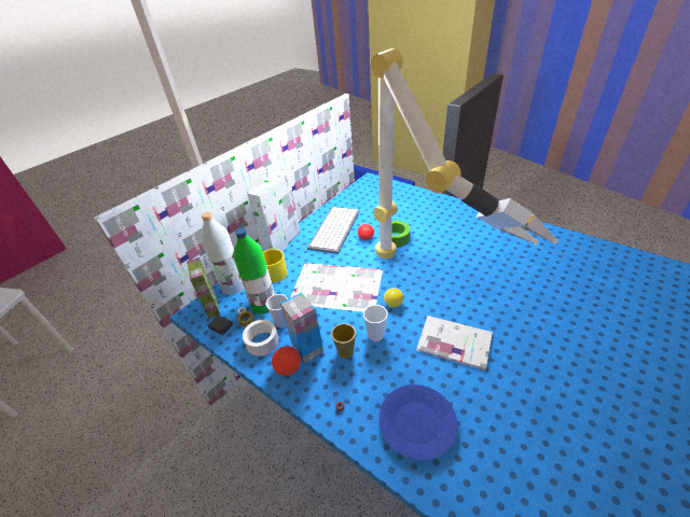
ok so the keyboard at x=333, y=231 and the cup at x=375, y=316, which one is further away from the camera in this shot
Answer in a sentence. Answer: That would be the keyboard.
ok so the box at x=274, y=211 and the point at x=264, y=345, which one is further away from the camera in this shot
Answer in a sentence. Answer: That would be the box at x=274, y=211.
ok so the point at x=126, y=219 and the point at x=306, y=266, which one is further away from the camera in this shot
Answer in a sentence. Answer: That would be the point at x=306, y=266.
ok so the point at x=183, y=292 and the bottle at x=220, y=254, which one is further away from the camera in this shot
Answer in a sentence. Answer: That would be the point at x=183, y=292.
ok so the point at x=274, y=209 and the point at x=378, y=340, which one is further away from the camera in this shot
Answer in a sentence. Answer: That would be the point at x=274, y=209.
